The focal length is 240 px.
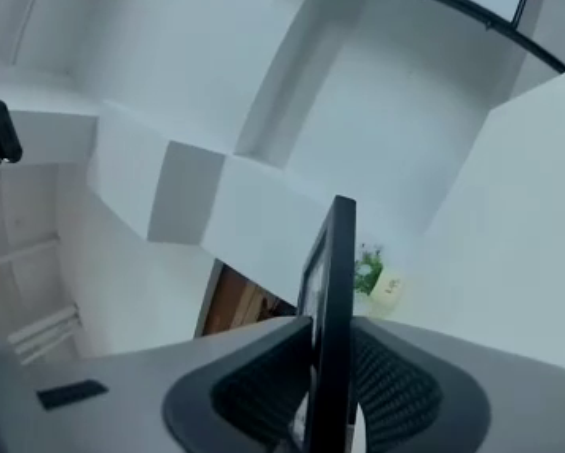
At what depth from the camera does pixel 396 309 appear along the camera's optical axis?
573 mm

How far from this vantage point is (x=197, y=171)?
2.785 ft

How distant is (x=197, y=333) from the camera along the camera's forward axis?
1.357m

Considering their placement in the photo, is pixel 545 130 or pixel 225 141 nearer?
pixel 545 130

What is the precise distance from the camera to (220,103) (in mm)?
853

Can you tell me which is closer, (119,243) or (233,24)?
(233,24)

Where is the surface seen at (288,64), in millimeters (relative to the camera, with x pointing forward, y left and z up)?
(827, -2, 632)

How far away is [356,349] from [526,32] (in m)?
1.194

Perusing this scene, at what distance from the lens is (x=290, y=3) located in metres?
0.653

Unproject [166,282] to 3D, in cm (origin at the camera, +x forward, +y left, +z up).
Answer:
(128.8, 63.1, -30.6)

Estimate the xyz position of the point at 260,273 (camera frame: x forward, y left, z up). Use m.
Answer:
(0.935, 0.087, -0.179)

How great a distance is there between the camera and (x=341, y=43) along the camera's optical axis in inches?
29.49

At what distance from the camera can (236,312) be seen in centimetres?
133.1

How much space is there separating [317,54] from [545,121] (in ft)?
2.694

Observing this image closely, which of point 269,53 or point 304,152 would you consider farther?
point 304,152

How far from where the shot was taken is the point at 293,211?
804 mm

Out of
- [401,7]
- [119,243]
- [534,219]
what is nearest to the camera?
[534,219]

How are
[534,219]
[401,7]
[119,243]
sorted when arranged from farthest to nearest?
1. [119,243]
2. [401,7]
3. [534,219]

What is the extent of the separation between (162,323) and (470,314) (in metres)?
1.614

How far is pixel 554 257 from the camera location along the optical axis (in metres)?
0.157

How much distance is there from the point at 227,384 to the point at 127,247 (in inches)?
62.60

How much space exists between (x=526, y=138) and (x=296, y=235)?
27.36 inches

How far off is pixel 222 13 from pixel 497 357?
3.910 ft
